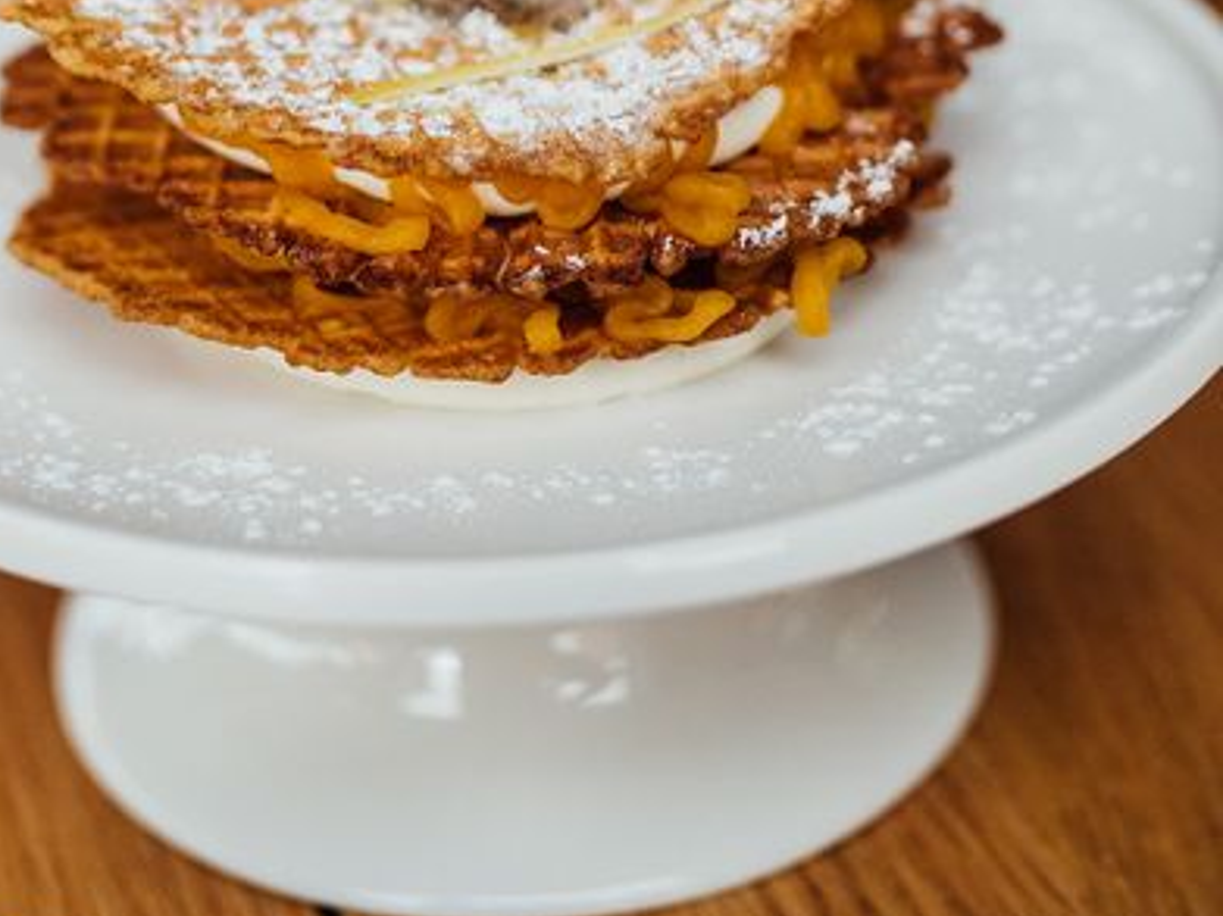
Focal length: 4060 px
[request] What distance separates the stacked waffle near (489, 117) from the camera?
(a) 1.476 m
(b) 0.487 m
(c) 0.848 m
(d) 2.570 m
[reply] b
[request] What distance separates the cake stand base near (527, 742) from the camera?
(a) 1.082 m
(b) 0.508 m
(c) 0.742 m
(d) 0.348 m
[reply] b
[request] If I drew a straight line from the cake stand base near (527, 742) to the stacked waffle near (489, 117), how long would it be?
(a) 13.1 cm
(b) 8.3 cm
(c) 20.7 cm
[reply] b
